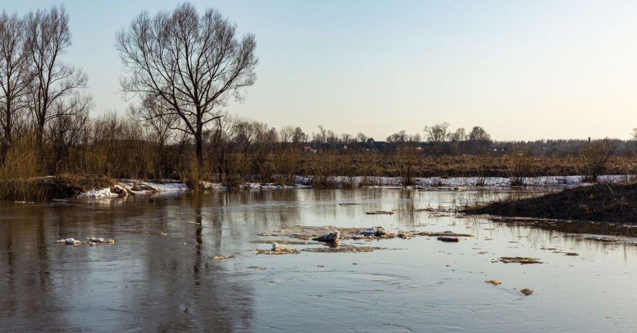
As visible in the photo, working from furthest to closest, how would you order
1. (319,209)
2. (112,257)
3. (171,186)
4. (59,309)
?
(171,186), (319,209), (112,257), (59,309)

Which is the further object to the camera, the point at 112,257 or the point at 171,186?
the point at 171,186

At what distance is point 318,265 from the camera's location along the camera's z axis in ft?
30.4

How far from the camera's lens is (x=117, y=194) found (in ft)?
87.3

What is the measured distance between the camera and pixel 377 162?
1991 inches

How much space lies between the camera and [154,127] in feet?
123

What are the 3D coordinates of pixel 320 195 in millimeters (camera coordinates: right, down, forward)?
(107, 1296, 27484)

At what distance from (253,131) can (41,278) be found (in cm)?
3051

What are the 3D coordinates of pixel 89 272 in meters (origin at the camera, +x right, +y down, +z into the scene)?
(-3.27, 1.52, 8.64)

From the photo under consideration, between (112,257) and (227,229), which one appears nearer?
(112,257)

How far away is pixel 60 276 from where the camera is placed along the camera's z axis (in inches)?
329

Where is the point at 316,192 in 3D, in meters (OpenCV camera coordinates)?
(-0.08, 1.27, 29.78)

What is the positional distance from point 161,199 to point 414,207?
1055 cm

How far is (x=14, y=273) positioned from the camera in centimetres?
858

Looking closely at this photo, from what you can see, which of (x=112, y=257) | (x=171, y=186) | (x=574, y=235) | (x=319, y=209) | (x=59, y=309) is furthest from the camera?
(x=171, y=186)

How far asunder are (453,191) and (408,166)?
671 centimetres

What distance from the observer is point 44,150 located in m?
27.2

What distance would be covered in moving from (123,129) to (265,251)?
26.8 metres

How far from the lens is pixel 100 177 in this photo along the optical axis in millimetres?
26484

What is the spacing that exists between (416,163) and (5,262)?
4415cm

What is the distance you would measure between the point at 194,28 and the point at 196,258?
28.0 m

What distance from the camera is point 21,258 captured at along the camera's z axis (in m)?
9.81

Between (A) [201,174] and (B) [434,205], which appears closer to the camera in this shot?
(B) [434,205]
